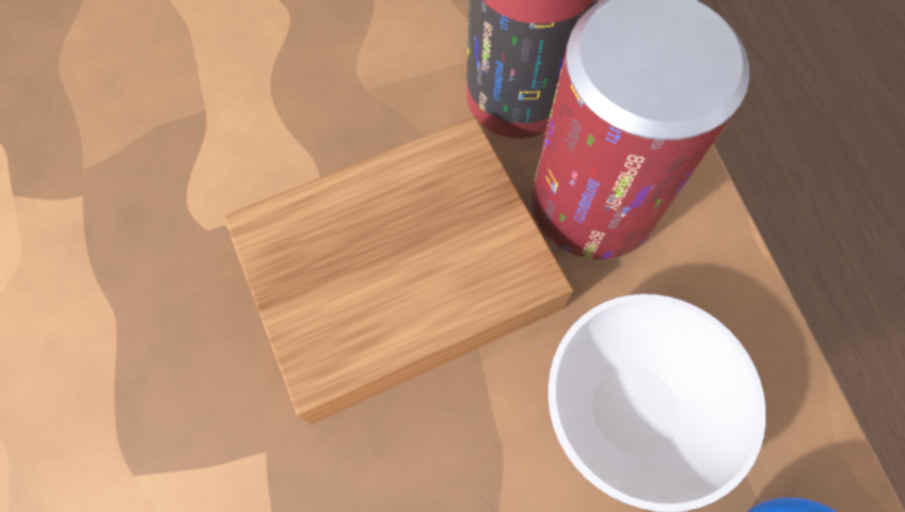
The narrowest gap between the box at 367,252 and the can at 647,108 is 9 mm.
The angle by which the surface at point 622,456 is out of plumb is 52 deg.
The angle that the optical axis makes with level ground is 68 deg.
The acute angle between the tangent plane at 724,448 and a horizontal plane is 58 deg.
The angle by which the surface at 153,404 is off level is 0 deg.
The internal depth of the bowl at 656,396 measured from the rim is 34 mm.
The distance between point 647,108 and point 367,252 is 141 mm.
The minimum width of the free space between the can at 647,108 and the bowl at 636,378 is 30 mm.
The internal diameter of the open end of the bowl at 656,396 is 84 mm.
